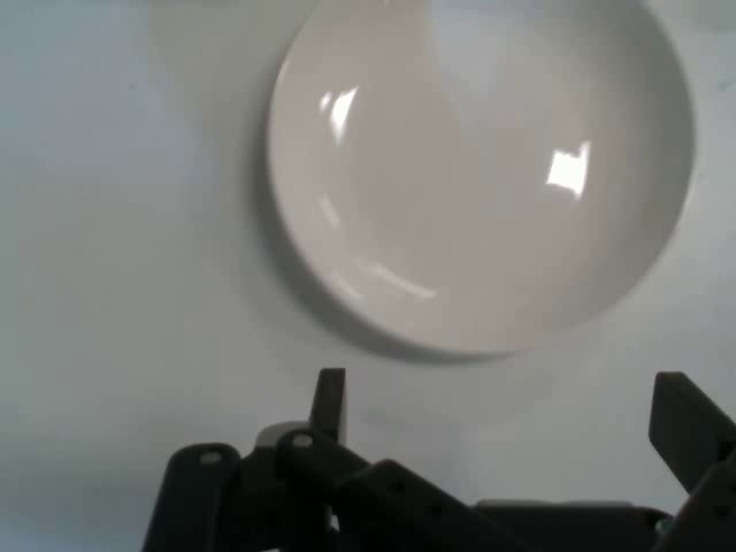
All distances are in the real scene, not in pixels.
Q: I want to know how far the spot at (285,41) is from the spot at (615,177). Roughly is fine.
A: 16 centimeters
Q: Give me the depth of the spot at (5,108). Roughly is fine.
A: Approximately 32 centimeters.
Q: Please estimate how far the spot at (520,38) lies from the plate at pixel (483,173). Roughly is fine.
A: roughly 6 centimeters
